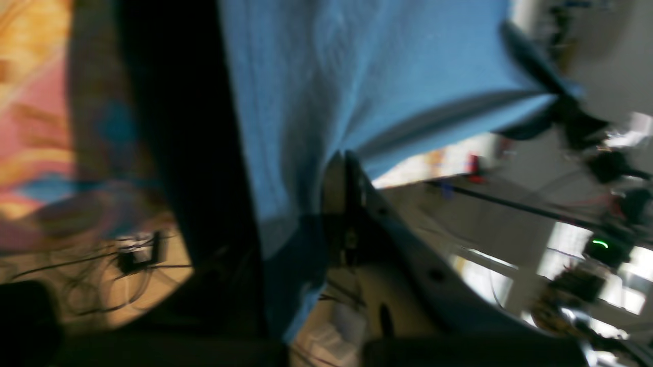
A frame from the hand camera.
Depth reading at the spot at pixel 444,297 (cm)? It's 5.8 cm away.
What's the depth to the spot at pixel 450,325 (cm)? It's 5.1 cm away.
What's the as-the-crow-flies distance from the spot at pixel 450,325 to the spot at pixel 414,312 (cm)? Roughly 1.2 cm.
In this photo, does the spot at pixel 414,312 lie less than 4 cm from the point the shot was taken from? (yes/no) No
